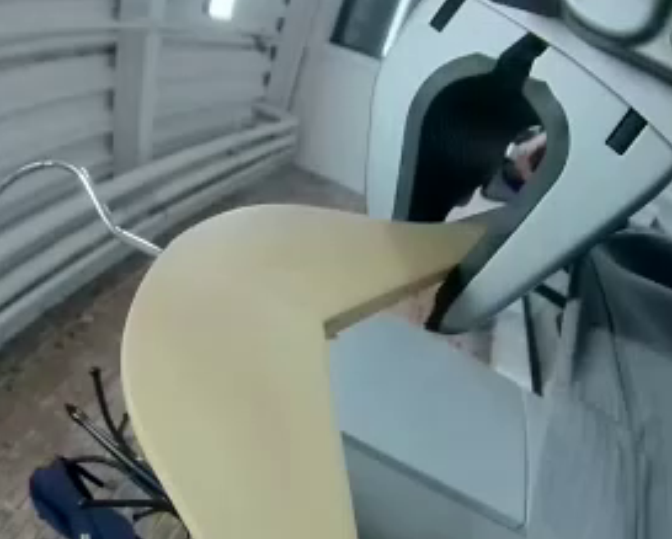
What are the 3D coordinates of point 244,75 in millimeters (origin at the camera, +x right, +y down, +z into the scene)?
(-697, -1620, 3004)

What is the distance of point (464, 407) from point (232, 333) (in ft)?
3.27

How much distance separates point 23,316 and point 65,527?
1186 mm

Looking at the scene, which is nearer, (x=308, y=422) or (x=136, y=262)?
(x=308, y=422)

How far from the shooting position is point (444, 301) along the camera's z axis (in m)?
0.13

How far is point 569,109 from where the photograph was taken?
0.10 m

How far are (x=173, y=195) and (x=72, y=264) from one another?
2.525 ft

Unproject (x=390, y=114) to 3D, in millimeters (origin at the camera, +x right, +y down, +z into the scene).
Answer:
(19, -56, 137)

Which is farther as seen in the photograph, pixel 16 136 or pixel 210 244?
pixel 16 136

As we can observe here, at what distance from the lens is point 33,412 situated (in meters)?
0.99

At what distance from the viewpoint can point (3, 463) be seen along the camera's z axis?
2.647ft

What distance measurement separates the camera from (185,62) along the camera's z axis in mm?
2265

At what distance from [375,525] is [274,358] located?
104.4cm

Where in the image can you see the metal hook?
(65,166)

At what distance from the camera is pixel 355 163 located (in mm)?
3604

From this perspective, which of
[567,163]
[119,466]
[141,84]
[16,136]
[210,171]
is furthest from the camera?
[210,171]

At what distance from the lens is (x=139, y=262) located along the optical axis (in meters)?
1.84

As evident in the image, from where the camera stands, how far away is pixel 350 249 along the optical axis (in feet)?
0.39
